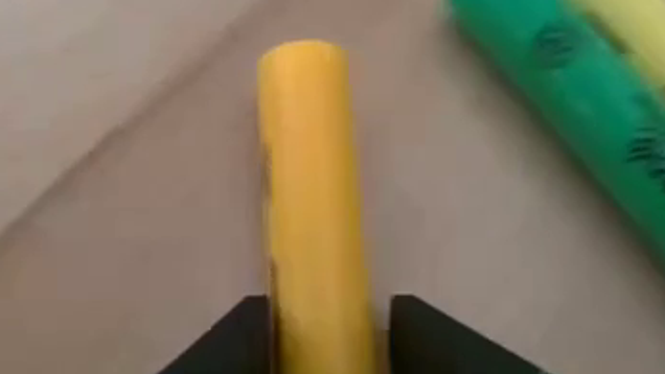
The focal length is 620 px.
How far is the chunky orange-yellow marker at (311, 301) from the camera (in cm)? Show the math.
Physical span ~ 1.6 cm
Opposite edges: (272, 304), (371, 298)
Span in the image = sqrt((371 - 272)**2 + (304 - 298)**2) = 99 px
Distance from the camera = focal length * physical span / span in the image = 620 * 1.6 / 99 = 10.0 cm
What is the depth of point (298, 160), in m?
0.11
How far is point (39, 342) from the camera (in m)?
0.11
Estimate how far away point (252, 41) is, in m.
0.14
